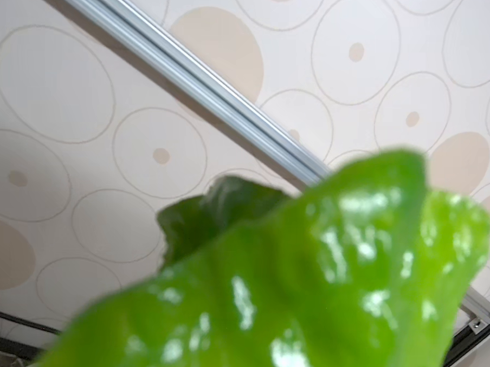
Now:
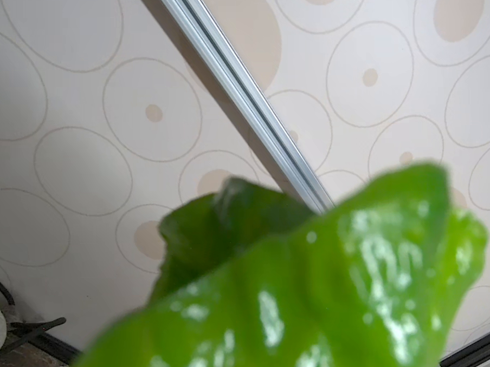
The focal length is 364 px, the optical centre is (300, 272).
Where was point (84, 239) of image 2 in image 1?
[133, 283]
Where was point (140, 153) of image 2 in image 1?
[159, 195]
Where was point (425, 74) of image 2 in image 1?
[412, 29]
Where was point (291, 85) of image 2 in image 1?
[280, 87]
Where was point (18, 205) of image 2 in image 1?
[71, 271]
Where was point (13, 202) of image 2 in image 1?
[66, 269]
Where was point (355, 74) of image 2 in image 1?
[340, 55]
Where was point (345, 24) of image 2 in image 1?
[318, 9]
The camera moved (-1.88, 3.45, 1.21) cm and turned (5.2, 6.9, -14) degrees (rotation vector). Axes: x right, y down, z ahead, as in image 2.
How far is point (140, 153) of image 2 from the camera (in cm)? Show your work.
In image 1: (159, 195)
Lens distortion: small, but non-square pixels can throw off triangulation
Depth by eye ≈ 43.4 cm
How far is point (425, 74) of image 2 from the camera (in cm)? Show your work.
In image 1: (412, 29)
Lens distortion: small, but non-square pixels can throw off triangulation
Depth by eye ≈ 43.3 cm
